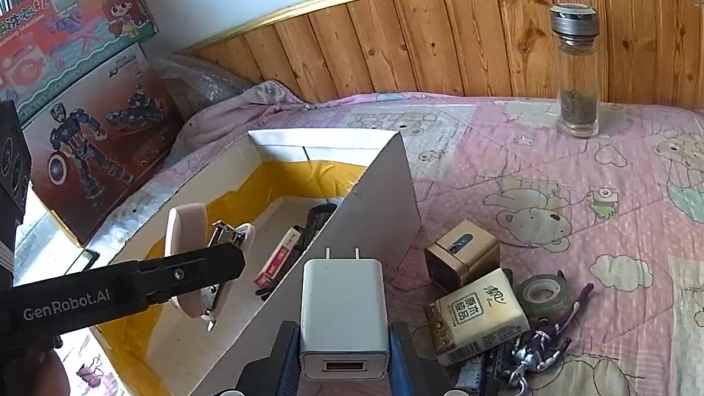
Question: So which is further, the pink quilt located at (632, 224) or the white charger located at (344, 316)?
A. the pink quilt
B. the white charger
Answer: A. the pink quilt

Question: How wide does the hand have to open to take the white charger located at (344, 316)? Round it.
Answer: 1 in

